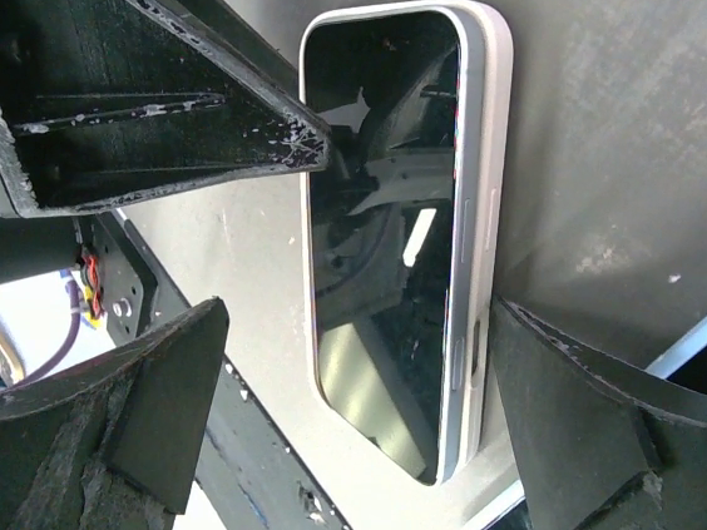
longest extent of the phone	14 cm
